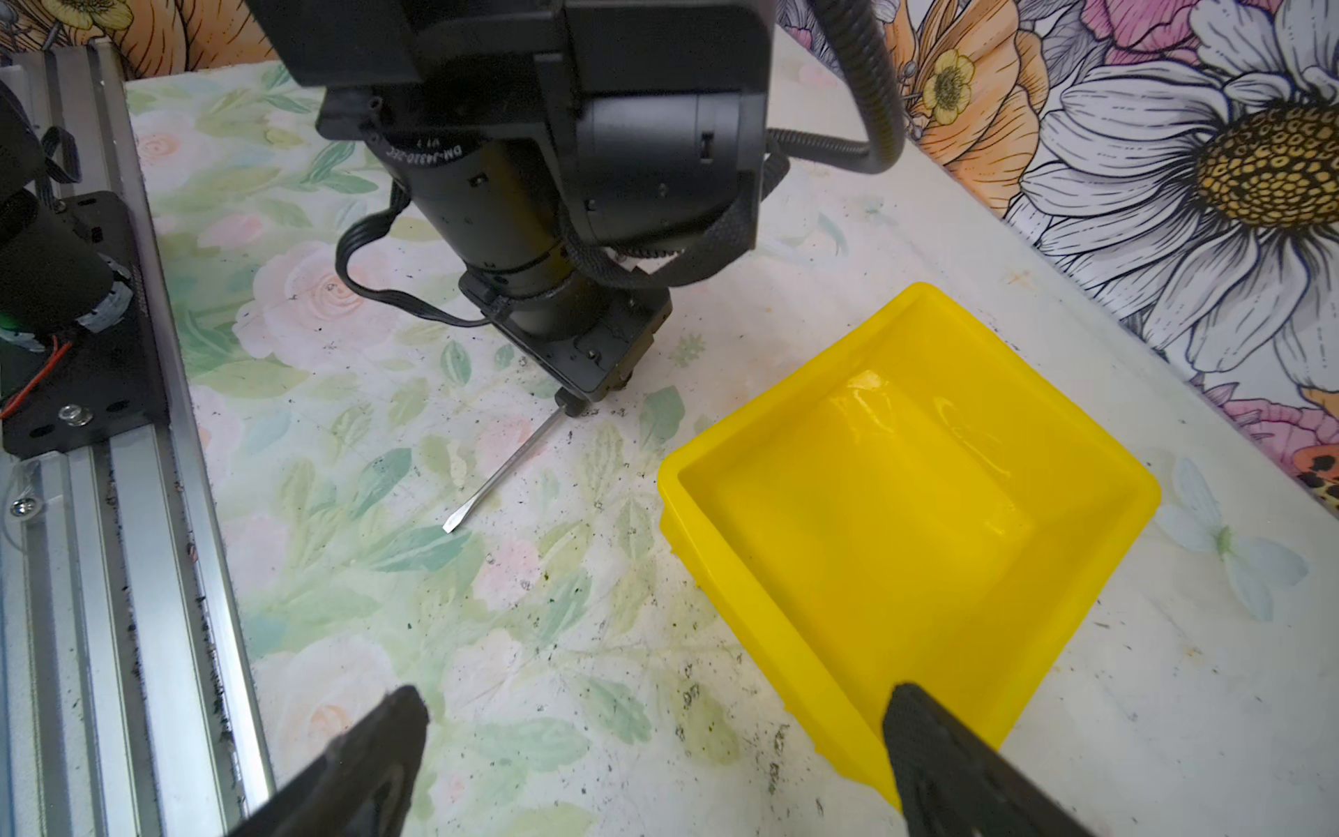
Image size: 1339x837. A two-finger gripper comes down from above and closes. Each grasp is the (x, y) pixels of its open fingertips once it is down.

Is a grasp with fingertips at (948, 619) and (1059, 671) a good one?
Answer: No

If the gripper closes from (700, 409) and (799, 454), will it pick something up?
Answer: Yes

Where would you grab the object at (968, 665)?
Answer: [[779, 377], [815, 416]]

